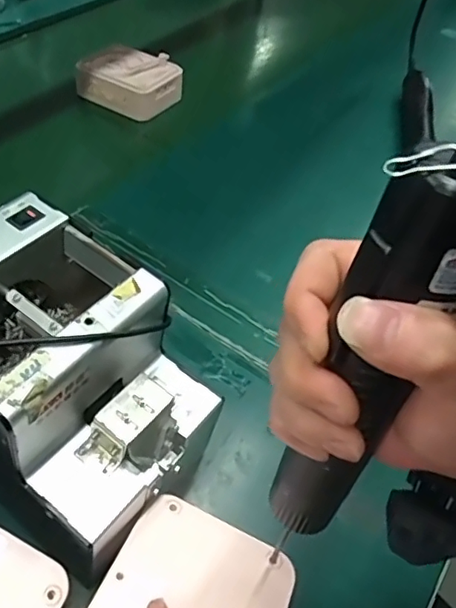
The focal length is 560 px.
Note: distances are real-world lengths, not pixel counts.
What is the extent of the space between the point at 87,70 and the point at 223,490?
0.588 m

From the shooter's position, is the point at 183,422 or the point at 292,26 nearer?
the point at 183,422

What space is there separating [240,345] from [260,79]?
31.14 inches

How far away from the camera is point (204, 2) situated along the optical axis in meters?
1.265

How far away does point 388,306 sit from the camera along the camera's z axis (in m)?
0.183

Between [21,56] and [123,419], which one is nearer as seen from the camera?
[123,419]

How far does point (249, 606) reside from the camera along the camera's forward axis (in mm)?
315

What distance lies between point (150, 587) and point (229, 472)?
0.120 m

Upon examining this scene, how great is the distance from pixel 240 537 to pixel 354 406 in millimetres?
172

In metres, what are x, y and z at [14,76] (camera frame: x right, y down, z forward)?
(-0.442, -0.472, 1.123)

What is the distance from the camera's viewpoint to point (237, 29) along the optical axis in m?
1.162

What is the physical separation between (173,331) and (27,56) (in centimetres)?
87.6

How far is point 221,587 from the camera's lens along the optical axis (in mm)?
320

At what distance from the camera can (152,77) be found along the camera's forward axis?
0.740 m

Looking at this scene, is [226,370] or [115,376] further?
[226,370]

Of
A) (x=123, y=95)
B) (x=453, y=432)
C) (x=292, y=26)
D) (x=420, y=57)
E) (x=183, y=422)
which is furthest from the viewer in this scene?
(x=420, y=57)

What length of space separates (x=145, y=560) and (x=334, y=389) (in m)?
0.181

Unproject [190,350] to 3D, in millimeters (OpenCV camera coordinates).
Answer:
(-33, 40, 486)

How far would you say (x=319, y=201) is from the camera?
102.5 centimetres

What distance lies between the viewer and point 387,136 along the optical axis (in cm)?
93.8

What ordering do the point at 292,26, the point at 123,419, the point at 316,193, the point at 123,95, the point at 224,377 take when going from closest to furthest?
the point at 123,419
the point at 224,377
the point at 123,95
the point at 316,193
the point at 292,26

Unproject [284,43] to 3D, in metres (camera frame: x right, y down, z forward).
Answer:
(0.112, -0.525, 1.151)

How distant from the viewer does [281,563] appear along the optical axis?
33.7 centimetres
